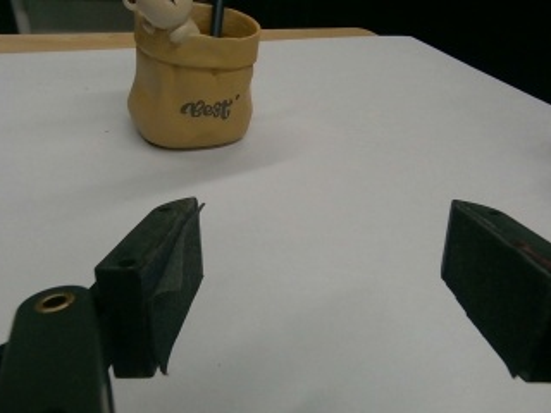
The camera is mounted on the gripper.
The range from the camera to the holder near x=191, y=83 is 9.0in.
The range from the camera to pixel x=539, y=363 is 2.7in.
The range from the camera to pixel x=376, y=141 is 12.7in.
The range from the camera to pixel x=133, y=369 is 2.8in.
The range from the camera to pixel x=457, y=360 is 6.8in.
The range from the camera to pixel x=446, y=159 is 12.7in.
